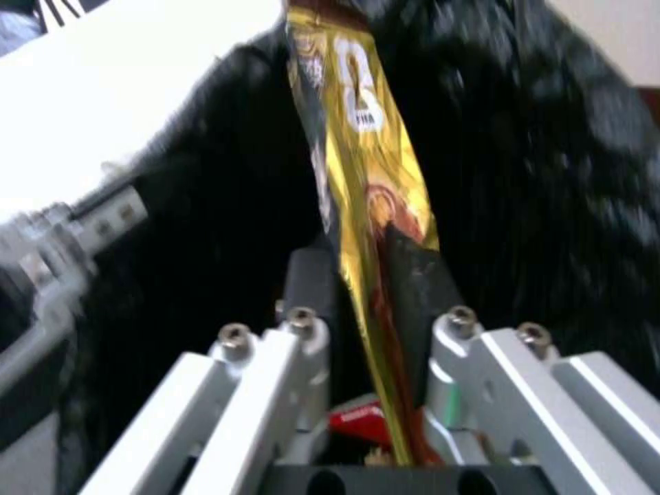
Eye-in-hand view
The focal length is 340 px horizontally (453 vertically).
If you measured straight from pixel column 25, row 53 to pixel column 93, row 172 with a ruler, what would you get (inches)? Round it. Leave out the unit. 6
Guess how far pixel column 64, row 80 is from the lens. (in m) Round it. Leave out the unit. 0.45
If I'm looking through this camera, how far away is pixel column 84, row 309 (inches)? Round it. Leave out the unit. 6
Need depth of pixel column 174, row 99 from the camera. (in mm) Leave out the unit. 470
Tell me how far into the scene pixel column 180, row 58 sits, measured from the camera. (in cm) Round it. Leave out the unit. 47
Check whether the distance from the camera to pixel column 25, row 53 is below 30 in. yes
